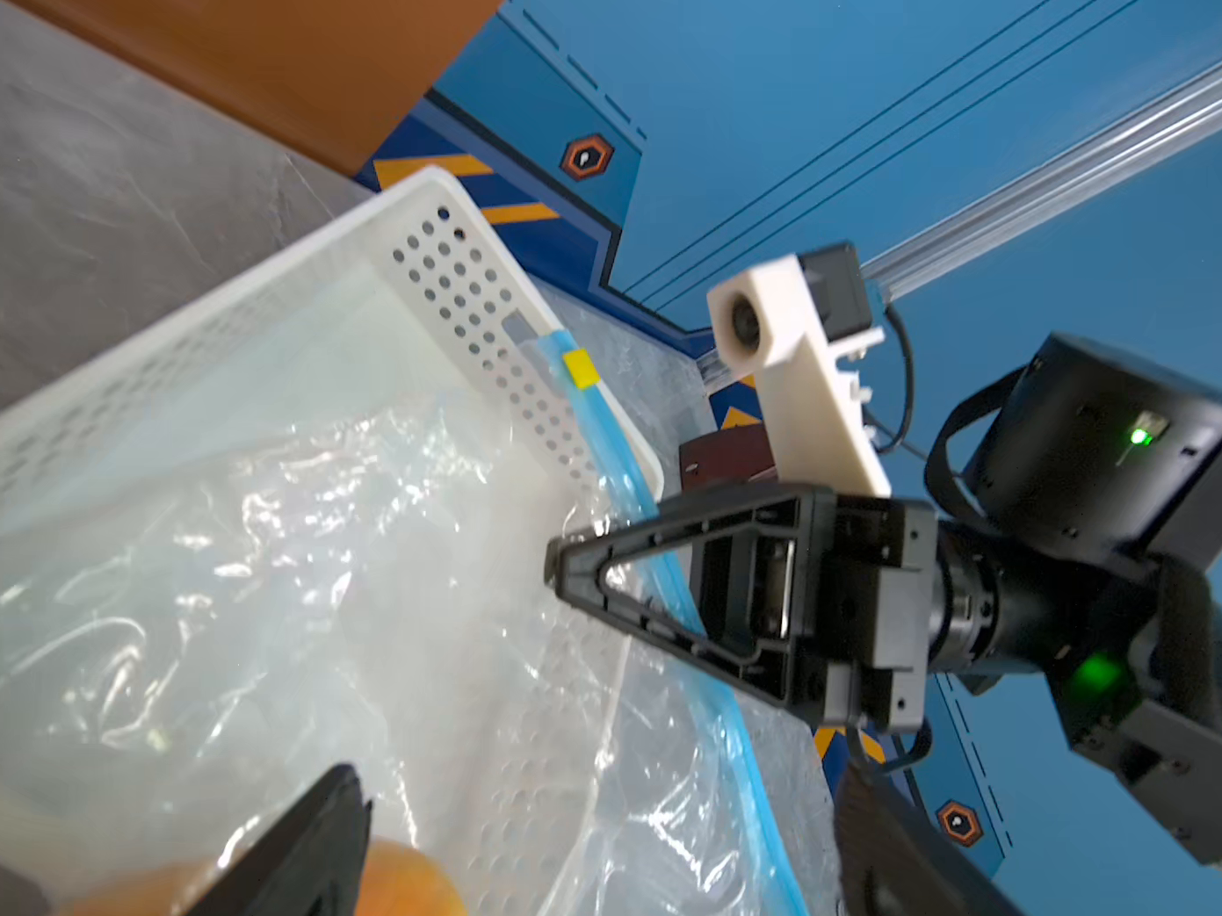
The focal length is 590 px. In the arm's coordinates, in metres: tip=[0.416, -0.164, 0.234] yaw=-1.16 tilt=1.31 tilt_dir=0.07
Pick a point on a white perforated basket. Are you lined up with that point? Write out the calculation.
White perforated basket: at (396, 306)
Where the gripper would land, going straight down: (121, 882)
Error right in the picture ≈ 0.026 m
Error up in the picture ≈ 0.308 m
Picture right, in the arm's axes = (cos(yaw), sin(yaw)) = (cos(-1.16), sin(-1.16)) = (0.399, -0.917)
Picture up, in the arm's axes = (-sin(yaw), cos(yaw)) = (0.917, 0.399)
Move = error right · picture right + error up · picture up = 0.026 · (0.399, -0.917) + 0.308 · (0.917, 0.399) = (0.293, 0.099) m
Goal = tip + move = (0.416, -0.164) + (0.293, 0.099) = (0.709, -0.065) m
Length of the move = √(0.293² + 0.099²) = 0.309 m
Lined up (within 0.02 m)? 0.309 ≥ 0.02, so no
